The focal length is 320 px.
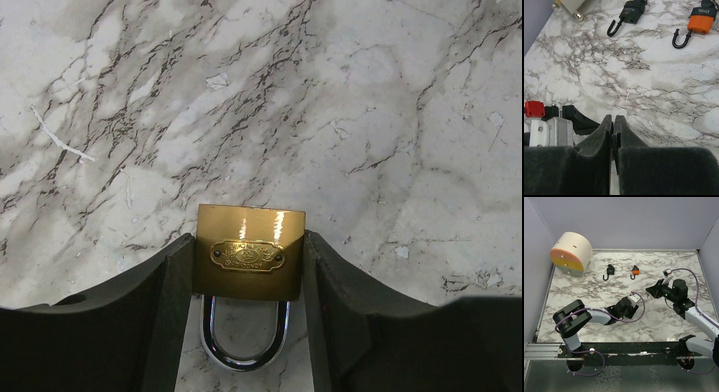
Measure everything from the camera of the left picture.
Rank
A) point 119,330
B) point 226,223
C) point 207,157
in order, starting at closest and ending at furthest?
point 119,330 < point 226,223 < point 207,157

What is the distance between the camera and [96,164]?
0.512 feet

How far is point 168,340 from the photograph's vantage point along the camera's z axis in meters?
0.060

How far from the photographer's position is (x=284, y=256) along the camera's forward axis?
111 millimetres

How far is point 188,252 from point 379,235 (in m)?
0.092

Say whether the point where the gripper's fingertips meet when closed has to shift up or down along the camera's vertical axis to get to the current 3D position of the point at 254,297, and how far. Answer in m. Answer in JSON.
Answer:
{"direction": "down", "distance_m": 0.022}

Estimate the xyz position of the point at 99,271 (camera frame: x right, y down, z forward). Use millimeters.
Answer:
(-79, 34, 152)

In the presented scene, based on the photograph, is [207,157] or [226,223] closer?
[226,223]

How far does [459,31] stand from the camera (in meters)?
0.164

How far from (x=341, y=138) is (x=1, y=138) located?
169mm

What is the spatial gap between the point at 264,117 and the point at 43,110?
0.365 feet

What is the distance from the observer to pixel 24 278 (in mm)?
151

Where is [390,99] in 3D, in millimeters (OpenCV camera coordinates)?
(64, -50, 160)

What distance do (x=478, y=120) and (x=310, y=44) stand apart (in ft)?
0.307

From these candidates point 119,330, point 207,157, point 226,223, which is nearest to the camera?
point 119,330

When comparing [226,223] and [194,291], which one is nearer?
[194,291]

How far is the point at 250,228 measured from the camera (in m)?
0.136

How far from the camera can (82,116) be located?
0.158m

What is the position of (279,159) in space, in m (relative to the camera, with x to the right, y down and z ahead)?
(0.008, -0.020, 0.157)

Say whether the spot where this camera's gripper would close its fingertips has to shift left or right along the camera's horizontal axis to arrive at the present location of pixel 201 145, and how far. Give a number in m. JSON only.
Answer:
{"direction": "left", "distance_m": 0.024}

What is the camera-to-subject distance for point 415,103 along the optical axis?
0.525 ft

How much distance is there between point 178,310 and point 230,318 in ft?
0.294

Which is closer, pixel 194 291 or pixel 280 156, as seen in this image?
pixel 194 291

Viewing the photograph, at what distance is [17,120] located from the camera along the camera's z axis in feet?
0.518

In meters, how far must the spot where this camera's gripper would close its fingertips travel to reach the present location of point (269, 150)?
0.045

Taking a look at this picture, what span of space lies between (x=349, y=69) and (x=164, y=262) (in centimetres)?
13.0

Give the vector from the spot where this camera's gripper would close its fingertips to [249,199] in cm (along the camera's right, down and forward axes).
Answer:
(0.0, -1.9, 0.6)
